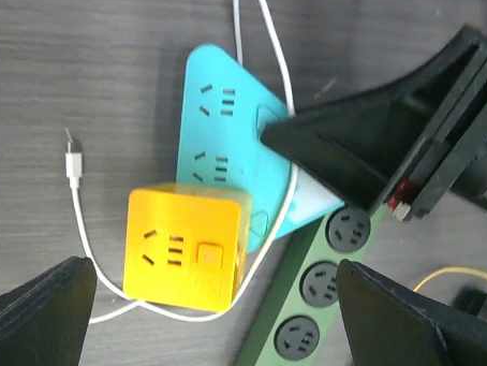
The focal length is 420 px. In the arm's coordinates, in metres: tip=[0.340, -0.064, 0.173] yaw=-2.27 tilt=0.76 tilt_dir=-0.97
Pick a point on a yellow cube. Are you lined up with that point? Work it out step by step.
Yellow cube: at (187, 230)
Going straight down, the gripper lands at: (185, 231)
Gap right in the image ≈ 0.001 m
Gap up in the image ≈ 0.000 m
Image right, in the arm's axes = (cos(yaw), sin(yaw)) = (cos(-2.27), sin(-2.27)) = (-0.644, -0.765)
Image up, in the arm's axes = (-sin(yaw), cos(yaw)) = (0.765, -0.644)
Move = gap right · image right + gap up · image up = 0.001 · (-0.644, -0.765) + 0.000 · (0.765, -0.644) = (-0.001, -0.001) m
New position = tip + move = (0.340, -0.064) + (-0.001, -0.001) = (0.339, -0.065) m
Distance to move = √((-0.001)² + (-0.001)²) = 0.001 m
Lined up (within 0.02 m)? 0.001 < 0.02, so yes
